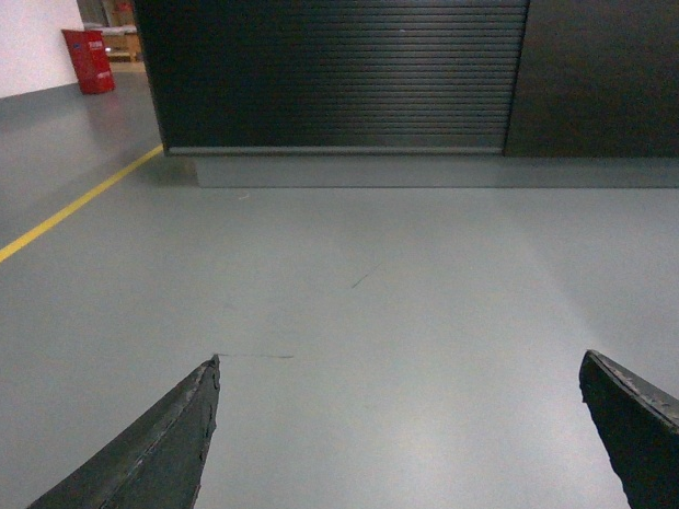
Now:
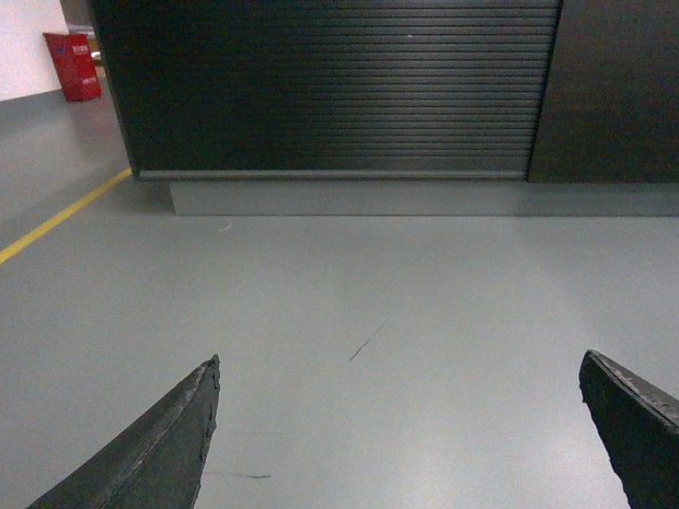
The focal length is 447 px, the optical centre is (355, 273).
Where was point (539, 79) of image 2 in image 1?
[512, 67]
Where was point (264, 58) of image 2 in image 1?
[279, 49]
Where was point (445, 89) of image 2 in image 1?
[433, 75]
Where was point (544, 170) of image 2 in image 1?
[519, 146]
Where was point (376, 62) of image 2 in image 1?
[374, 53]
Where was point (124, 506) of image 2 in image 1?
on the gripper
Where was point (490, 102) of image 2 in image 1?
[471, 87]
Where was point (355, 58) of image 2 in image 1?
[356, 49]
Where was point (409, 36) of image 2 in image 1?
[401, 31]
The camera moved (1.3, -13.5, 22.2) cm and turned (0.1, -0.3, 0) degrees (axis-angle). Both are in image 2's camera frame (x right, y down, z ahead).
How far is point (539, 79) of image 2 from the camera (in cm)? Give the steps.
In image 1: (512, 67)
Lens distortion: small
Corrected for the turn = (512, 67) rotated by (-0.1, 0.3, 0) degrees = (515, 68)
Shift in x = 515 - 539 = -24 px
Pixels from centre = 515 - 355 = 160 px
Depth = (focal length * move right - pixels from centre * move ahead) / shift = (447 * 1.3 - 160 * 22.2) / (-24) = (581.1 - 3552) / (-24) = -2970.9 / (-24) = 123.8 cm
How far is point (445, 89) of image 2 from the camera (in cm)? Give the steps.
In image 1: (433, 75)
Lens distortion: small
Corrected for the turn = (433, 75) rotated by (-0.1, 0.3, 0) degrees = (435, 76)
Shift in y = 76 - 89 = -13 px
Pixels from centre = 76 - 273 = -197 px
Depth = (focal length * move down - pixels from centre * move ahead) / shift = (447 * (-13.5) - (-197) * 22.2) / (-13) = (-6034.5 - (-4373.4)) / (-13) = -1661.1 / (-13) = 127.8 cm
